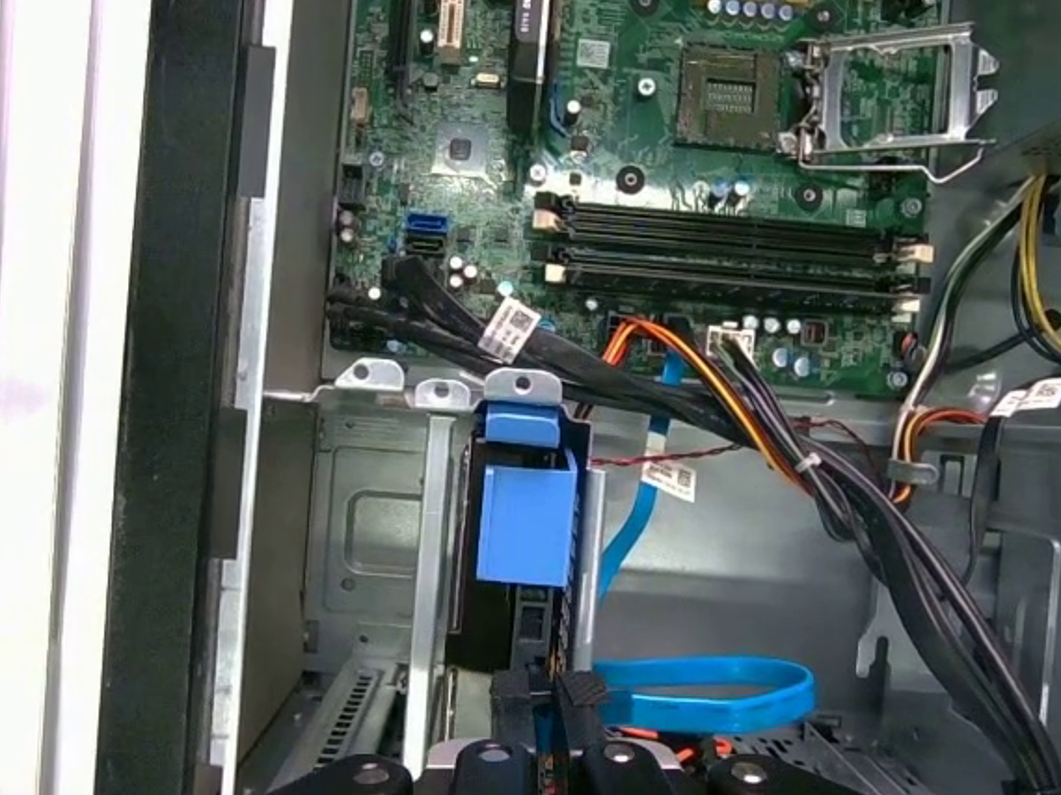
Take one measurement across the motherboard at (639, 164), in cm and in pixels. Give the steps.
Actual size ≈ 24.5 cm
Endpoints: (343, 145), (925, 183)
Size in pixels = √((925 − 343)² + (183 − 145)²) = 583 px
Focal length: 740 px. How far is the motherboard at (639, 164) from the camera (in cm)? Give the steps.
Distance from the camera = focal length × actual size ÷ size in pixels = 740 × 24.5 ÷ 583 = 31.1 cm
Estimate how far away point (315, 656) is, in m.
0.319
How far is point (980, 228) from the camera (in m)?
0.319
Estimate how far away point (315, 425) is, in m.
0.319
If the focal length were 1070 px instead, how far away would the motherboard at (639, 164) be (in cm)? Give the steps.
Distance from the camera = focal length × actual size ÷ size in pixels = 1070 × 24.5 ÷ 583 = 45.0 cm
